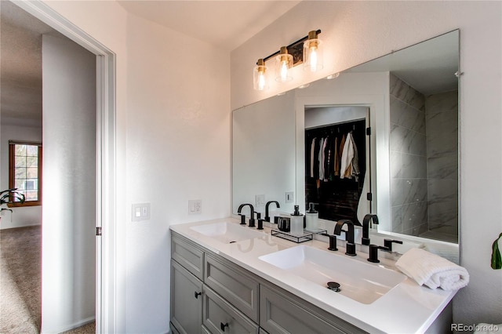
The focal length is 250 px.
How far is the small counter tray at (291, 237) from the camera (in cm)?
153.5
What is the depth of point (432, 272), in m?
0.905
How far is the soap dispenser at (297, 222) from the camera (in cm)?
156.7
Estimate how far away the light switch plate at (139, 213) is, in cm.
183.3
